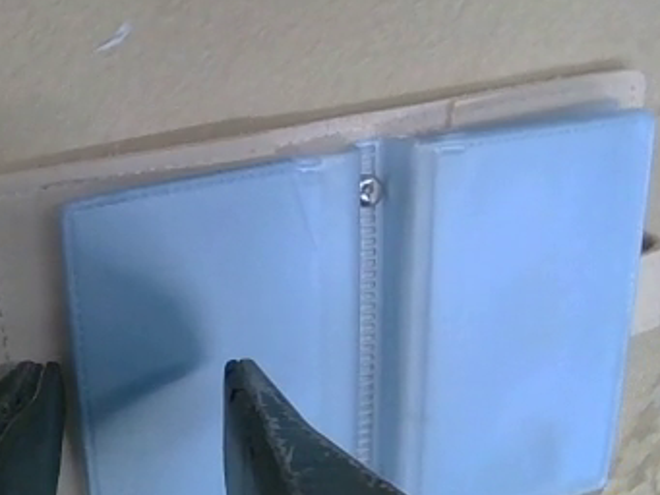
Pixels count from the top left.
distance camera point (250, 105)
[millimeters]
157mm

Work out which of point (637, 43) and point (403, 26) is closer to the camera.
point (403, 26)

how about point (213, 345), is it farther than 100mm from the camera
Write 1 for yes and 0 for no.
1

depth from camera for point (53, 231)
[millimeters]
141mm

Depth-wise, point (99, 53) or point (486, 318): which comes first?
point (99, 53)

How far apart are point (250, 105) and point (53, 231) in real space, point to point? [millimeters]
44mm

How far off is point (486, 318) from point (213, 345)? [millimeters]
64mm

